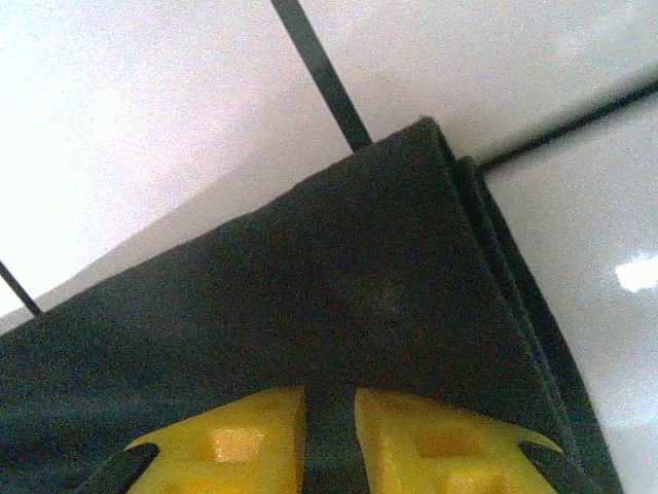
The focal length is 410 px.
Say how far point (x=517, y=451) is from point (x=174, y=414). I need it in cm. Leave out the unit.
8.2
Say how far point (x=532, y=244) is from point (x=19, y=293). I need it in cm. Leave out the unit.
12.5
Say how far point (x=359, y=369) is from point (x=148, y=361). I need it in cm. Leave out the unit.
5.3
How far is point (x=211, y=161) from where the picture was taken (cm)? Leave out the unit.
7.9
